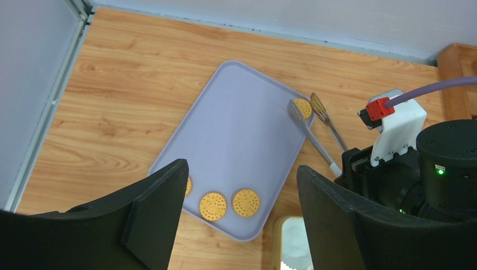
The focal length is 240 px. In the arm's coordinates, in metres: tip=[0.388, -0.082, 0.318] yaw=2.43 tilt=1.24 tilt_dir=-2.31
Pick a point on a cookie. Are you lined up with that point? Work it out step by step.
Cookie: pixel (246, 202)
Where the gripper would land if lowered straight down: (226, 208)
Error right in the picture ≈ 0.034 m
Error up in the picture ≈ 0.011 m
Picture right, in the arm's axes = (cos(yaw), sin(yaw)) = (cos(2.43), sin(2.43)) = (-0.757, 0.653)
Picture up, in the arm's axes = (-sin(yaw), cos(yaw)) = (-0.653, -0.757)
Move = error right * picture right + error up * picture up = 0.034 * (-0.757, 0.653) + 0.011 * (-0.653, -0.757) = (-0.033, 0.014) m
New position = tip + move = (0.388, -0.082) + (-0.033, 0.014) = (0.355, -0.068) m
Length of the move = sqrt((-0.033)^2 + 0.014^2) = 0.036 m
Lined up (within 0.02 m)? 0.036 >= 0.02, so no
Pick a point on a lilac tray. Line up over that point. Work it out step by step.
Lilac tray: pixel (237, 138)
Where the gripper would land if lowered straight down: (226, 208)
Error right in the picture ≈ 0.016 m
Error up in the picture ≈ 0.130 m
Picture right, in the arm's axes = (cos(yaw), sin(yaw)) = (cos(2.43), sin(2.43)) = (-0.757, 0.653)
Picture up, in the arm's axes = (-sin(yaw), cos(yaw)) = (-0.653, -0.757)
Move = error right * picture right + error up * picture up = 0.016 * (-0.757, 0.653) + 0.130 * (-0.653, -0.757) = (-0.097, -0.088) m
New position = tip + move = (0.388, -0.082) + (-0.097, -0.088) = (0.291, -0.170) m
Length of the move = sqrt((-0.097)^2 + (-0.088)^2) = 0.131 m
Already lined up (within 0.02 m)? 0.131 >= 0.02, so no
